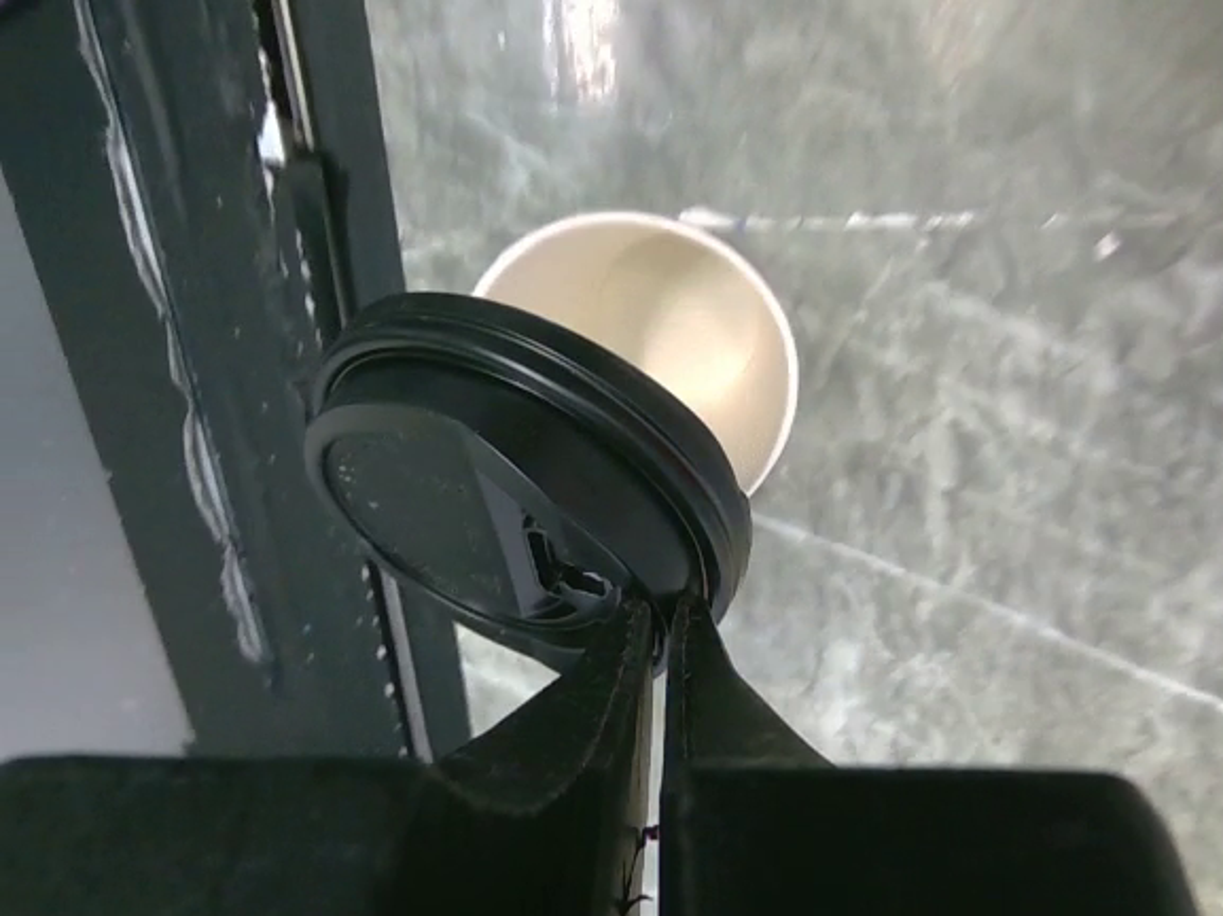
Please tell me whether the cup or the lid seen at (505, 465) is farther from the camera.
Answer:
The cup.
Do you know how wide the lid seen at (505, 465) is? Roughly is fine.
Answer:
Approx. 8 cm.
